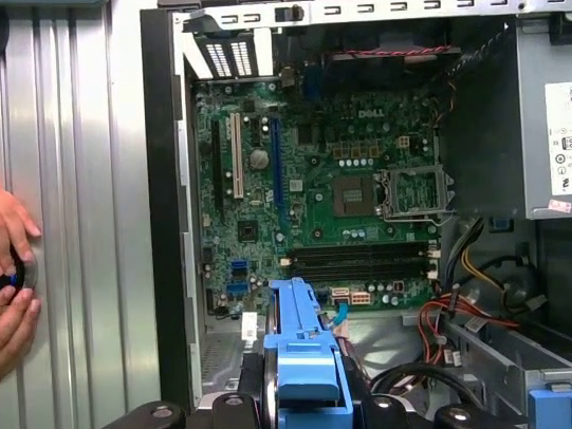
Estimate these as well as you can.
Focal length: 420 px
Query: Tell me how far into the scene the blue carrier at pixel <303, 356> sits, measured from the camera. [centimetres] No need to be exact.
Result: 13
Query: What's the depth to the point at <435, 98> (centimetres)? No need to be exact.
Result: 43
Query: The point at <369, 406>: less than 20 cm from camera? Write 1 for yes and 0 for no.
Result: 1
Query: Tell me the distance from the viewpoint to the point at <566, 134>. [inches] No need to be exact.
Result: 12
